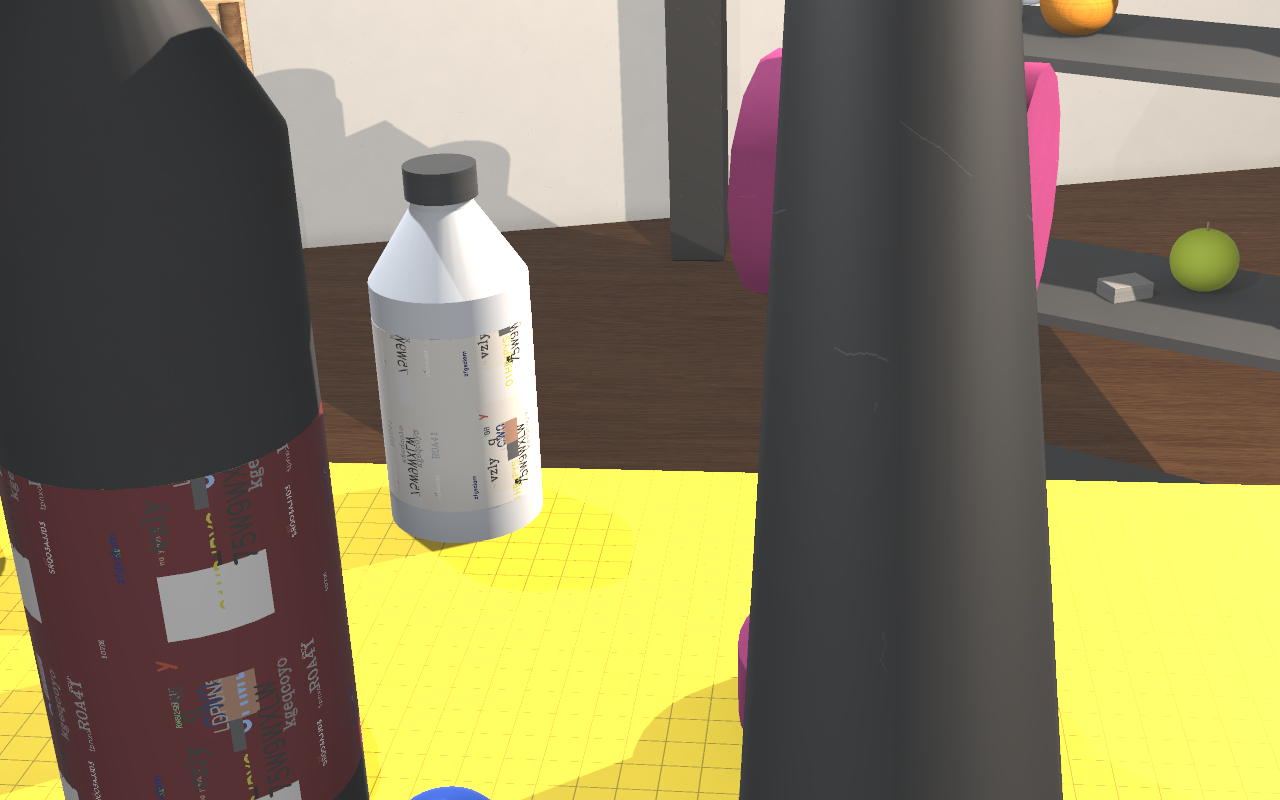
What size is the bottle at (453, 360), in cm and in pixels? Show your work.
Actual size ≈ 16.2 cm
Endpoints: (439, 154), (466, 542)
Apparent size = √((466 - 439)² + (542 - 154)²) = 389 px
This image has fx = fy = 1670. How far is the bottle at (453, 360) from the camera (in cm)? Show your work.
Depth = focal length × actual size / apparent size = 1670 × 16.2 / 389 = 69.5 cm
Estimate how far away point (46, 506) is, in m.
0.425
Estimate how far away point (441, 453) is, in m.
0.689
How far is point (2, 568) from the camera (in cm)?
70.0
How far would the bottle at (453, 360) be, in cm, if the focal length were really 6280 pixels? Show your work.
Depth = focal length × actual size / apparent size = 6280 × 16.2 / 389 = 261.5 cm
